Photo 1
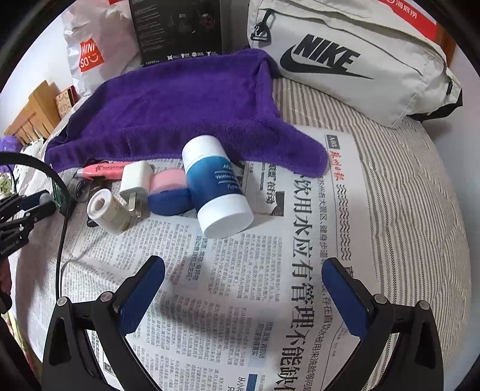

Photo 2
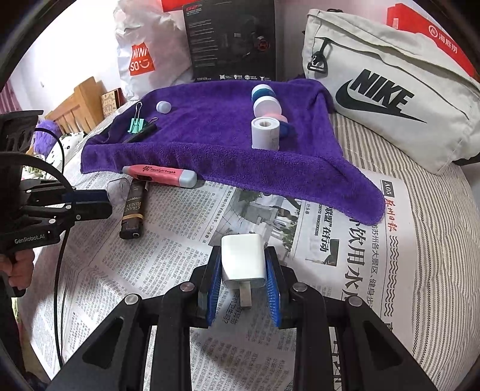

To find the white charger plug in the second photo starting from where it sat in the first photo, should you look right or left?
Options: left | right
right
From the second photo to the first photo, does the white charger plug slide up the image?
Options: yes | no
yes
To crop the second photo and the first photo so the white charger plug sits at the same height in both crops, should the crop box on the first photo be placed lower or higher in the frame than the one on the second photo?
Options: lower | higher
higher
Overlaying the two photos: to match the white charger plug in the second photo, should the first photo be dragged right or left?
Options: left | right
right
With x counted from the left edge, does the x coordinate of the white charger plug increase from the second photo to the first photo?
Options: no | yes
no
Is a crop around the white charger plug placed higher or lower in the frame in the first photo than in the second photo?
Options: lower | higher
higher
